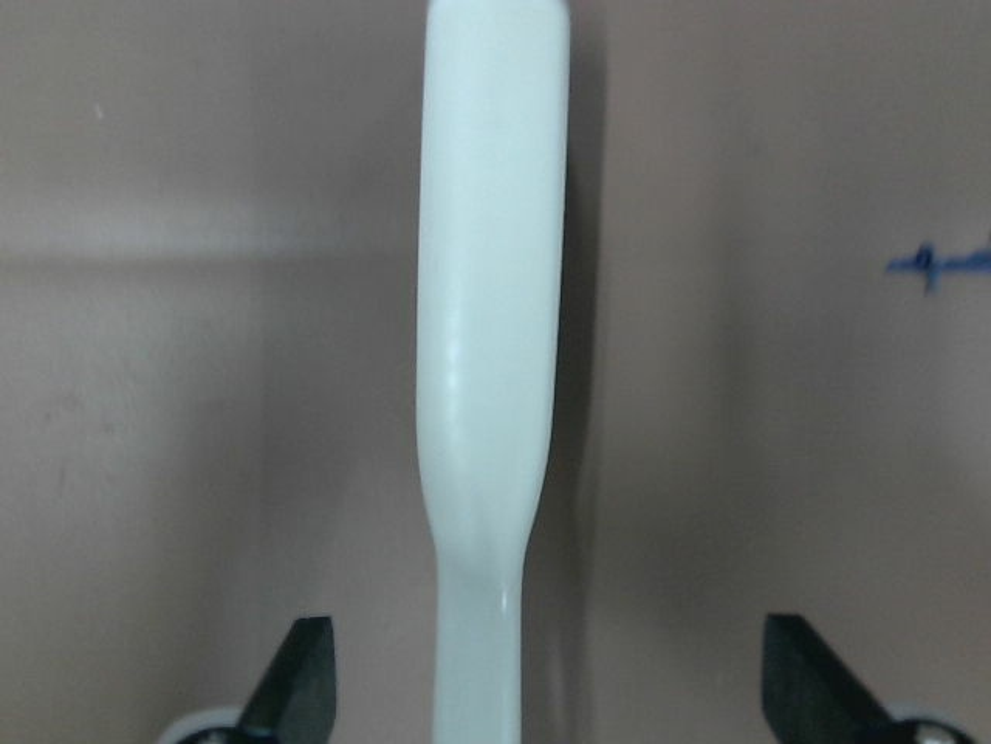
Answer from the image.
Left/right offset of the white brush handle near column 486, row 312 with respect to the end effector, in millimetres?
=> 16 left
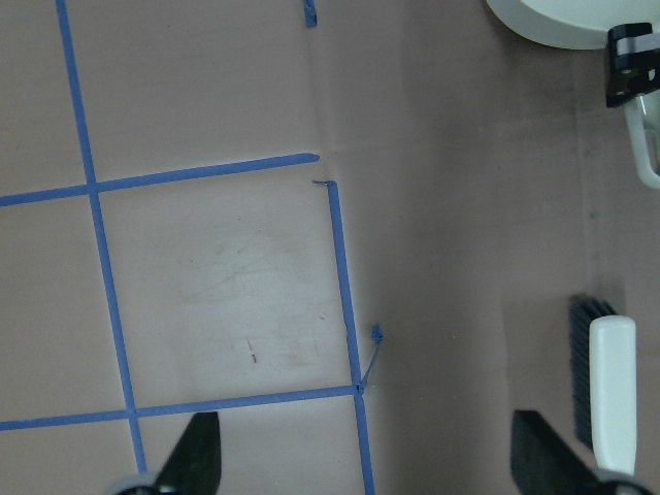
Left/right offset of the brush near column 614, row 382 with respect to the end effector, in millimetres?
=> 234 right
